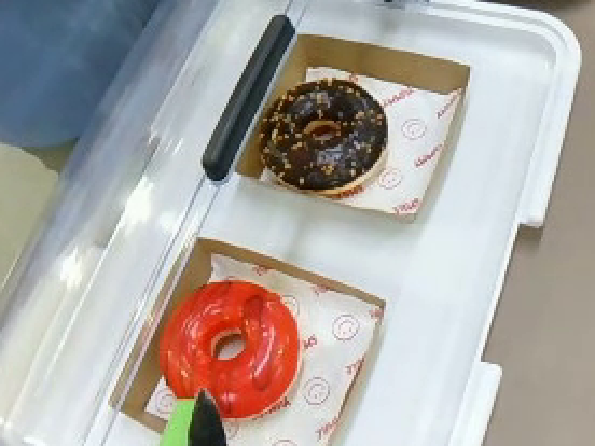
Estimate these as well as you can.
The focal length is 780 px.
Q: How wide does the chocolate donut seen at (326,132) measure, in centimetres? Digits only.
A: 9.1
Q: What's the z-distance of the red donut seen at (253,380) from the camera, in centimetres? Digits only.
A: 46.1
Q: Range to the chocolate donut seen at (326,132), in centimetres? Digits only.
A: 55.6
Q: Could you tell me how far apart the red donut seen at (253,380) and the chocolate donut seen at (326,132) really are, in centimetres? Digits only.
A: 18.6
